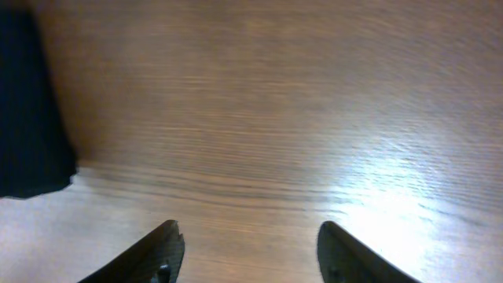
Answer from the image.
Operator: how far left or right do the fingers have to go to be in line with the black cloth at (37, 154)
A rough figure will do.
Robot: left by 16 cm
Operator: Is the black cloth beyond where the jaws end up after a 17 cm advance along their pointing direction?
Robot: no
